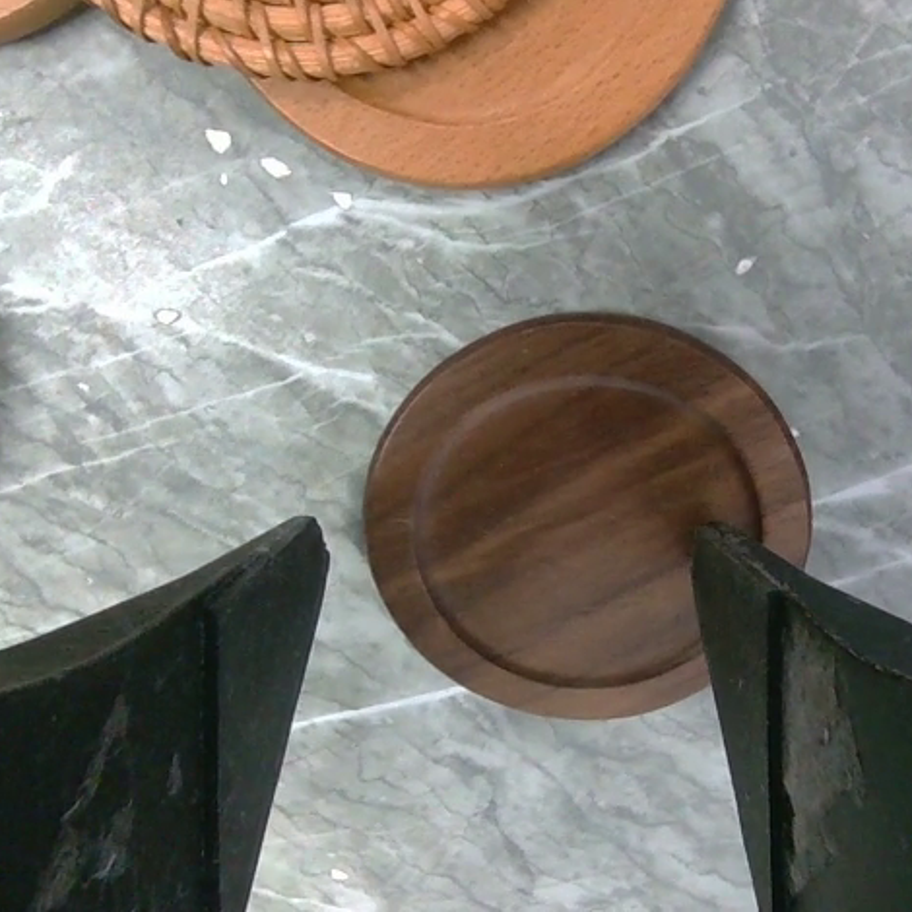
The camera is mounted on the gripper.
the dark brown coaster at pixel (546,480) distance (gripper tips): 1 centimetre
